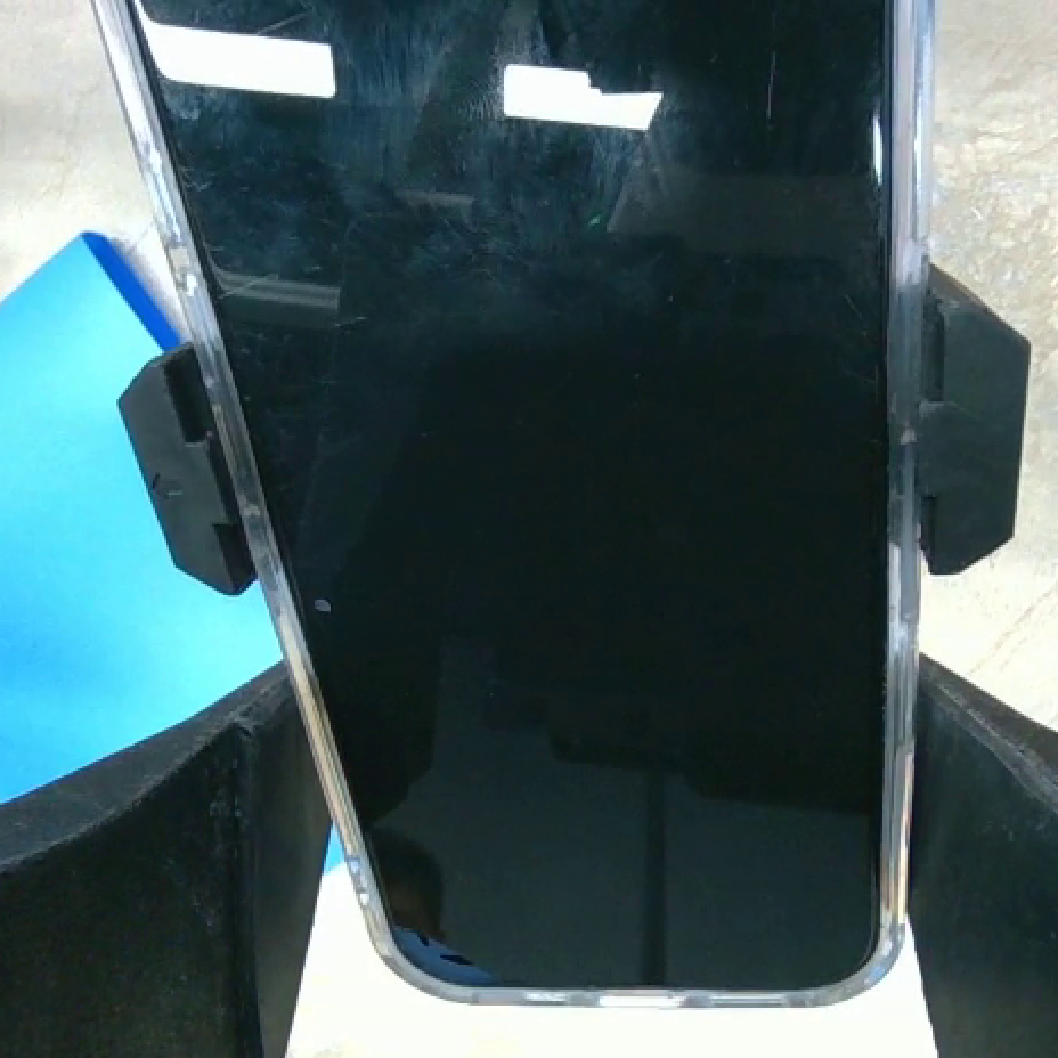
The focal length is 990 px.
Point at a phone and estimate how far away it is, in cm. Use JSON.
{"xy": [546, 215], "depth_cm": 9.0}
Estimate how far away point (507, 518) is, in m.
0.104
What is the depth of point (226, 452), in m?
0.105
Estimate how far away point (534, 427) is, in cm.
10.0
